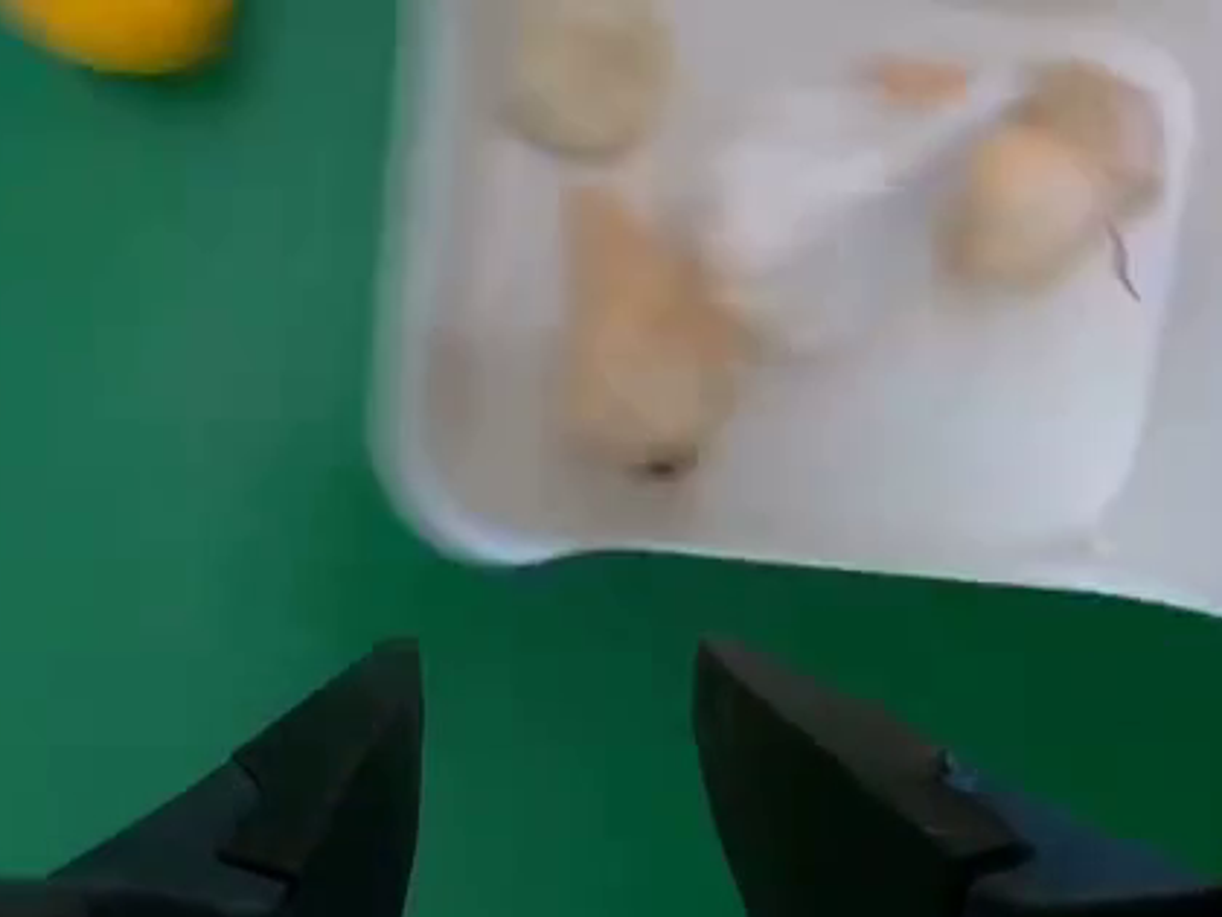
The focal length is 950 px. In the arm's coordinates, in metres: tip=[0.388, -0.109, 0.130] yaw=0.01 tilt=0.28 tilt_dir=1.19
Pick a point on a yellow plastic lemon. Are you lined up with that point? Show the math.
Yellow plastic lemon: pixel (112, 42)
Spot straight below the gripper: (460, 562)
Error right in the picture: about -0.073 m
Error up in the picture: about 0.112 m
Picture right, in the arm's axes = (cos(yaw), sin(yaw)) = (cos(0.01), sin(0.01)) = (1.000, 0.010)
Picture up, in the arm's axes = (-sin(yaw), cos(yaw)) = (-0.010, 1.000)
Move = error right * picture right + error up * picture up = -0.073 * (1.000, 0.010) + 0.112 * (-0.010, 1.000) = (-0.074, 0.111) m
Target = tip + move = (0.388, -0.109) + (-0.074, 0.111) = (0.314, 0.002) m
Distance to move = sqrt((-0.074)^2 + 0.111^2) = 0.133 m
Lined up (within 0.02 m)? 0.133 >= 0.02, so no
